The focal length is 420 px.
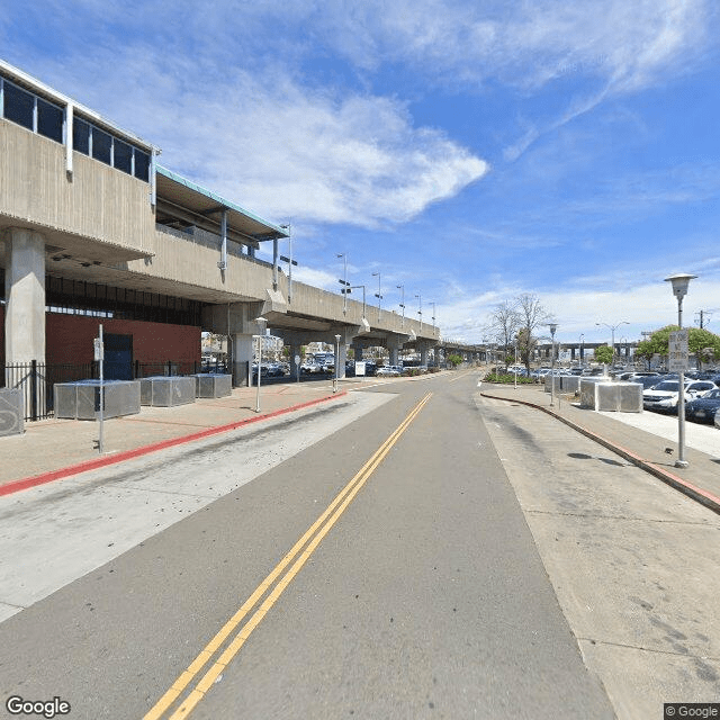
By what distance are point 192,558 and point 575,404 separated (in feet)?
74.5

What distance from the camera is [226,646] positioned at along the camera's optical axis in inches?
131

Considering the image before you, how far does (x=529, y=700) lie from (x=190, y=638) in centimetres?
259

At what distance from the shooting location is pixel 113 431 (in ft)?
43.1

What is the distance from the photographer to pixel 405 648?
3.33m

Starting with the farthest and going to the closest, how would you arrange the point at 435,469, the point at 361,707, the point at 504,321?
the point at 504,321 > the point at 435,469 > the point at 361,707

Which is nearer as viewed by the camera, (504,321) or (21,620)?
(21,620)

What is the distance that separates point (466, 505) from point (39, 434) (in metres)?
12.5

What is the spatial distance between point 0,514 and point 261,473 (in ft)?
13.4

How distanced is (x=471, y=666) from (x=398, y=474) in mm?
5393

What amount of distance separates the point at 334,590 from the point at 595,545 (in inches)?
136

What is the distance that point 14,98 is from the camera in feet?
45.3

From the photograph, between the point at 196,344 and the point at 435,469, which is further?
the point at 196,344

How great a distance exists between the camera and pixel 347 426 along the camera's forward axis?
15164mm

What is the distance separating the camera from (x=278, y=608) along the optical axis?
12.6ft

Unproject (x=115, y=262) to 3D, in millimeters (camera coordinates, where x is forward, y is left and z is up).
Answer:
(19609, 11432, 4547)

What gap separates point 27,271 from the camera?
15023mm

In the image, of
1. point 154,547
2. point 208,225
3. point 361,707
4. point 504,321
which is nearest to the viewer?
point 361,707

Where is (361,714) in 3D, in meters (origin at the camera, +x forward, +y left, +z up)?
(2.69, -0.01, -2.27)

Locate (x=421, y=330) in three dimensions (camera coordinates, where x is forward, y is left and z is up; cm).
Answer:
(7769, -1135, 552)

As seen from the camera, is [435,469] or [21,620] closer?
[21,620]

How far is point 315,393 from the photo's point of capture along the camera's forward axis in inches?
1185

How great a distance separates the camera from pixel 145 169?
1869 cm
